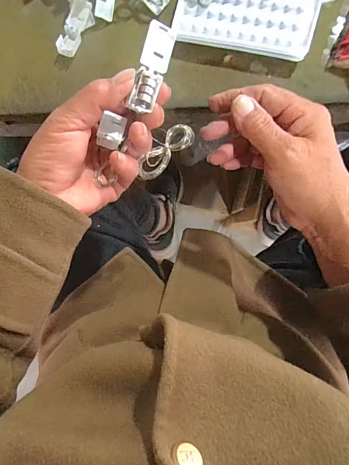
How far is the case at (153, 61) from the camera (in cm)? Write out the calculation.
Edges: (165, 25), (138, 114)
True size ≈ 6.4 cm
Apparent size = √((165 − 138)² + (114 − 25)²) = 93 px
Focal length ≈ 310 px
Distance from the camera = focal length × true size ÷ apparent size = 310 × 6.4 ÷ 93 = 21.3 cm
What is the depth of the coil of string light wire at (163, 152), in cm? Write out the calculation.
Edges: (138, 177), (190, 127)
True size ≈ 6.0 cm
Apparent size = √((190 − 138)² + (177 − 127)²) = 72 px
Distance from the camera = focal length × true size ÷ apparent size = 310 × 6.0 ÷ 72 = 25.8 cm
